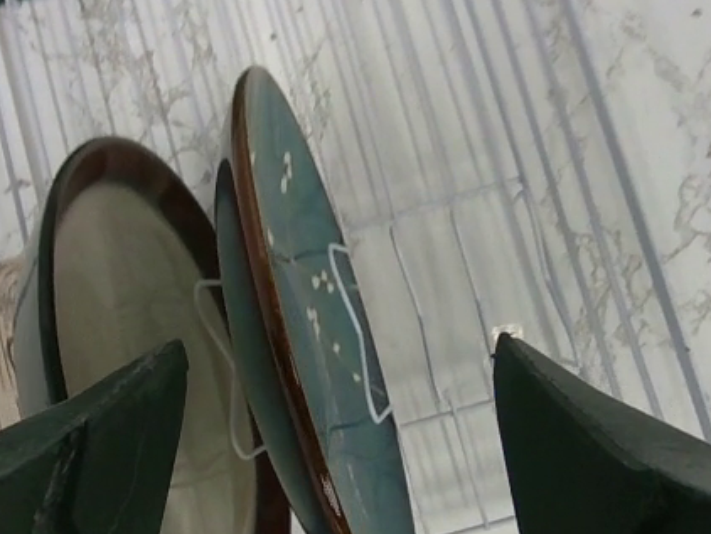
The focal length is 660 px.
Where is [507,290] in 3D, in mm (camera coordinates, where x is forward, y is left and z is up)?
(376, -86, -13)

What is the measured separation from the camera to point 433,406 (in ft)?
1.22

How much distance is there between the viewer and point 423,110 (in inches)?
15.19

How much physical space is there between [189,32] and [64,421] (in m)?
0.34

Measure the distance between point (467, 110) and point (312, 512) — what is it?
27.9cm

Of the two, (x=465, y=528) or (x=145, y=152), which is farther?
(x=465, y=528)

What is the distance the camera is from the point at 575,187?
381 mm

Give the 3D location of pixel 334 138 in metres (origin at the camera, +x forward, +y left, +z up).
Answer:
(0.385, 0.012, 0.074)

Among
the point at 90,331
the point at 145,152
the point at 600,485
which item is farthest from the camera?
the point at 145,152

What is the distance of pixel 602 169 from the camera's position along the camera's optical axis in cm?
38.2

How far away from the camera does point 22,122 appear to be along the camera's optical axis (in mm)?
388

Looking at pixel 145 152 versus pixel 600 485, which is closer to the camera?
pixel 600 485

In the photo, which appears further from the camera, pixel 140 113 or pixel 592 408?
pixel 140 113

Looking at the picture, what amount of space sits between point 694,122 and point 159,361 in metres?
0.36

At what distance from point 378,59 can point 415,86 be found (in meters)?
0.03

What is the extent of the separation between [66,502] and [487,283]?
31.1cm

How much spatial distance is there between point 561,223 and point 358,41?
0.16 m

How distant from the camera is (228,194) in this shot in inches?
7.03

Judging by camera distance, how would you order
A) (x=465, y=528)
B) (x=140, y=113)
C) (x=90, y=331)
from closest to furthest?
(x=90, y=331) < (x=465, y=528) < (x=140, y=113)

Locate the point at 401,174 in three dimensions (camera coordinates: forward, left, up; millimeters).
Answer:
(383, -27, 53)

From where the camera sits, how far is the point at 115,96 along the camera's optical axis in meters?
0.39

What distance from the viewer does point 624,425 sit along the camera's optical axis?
0.09 metres

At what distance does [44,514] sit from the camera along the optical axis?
0.270 feet
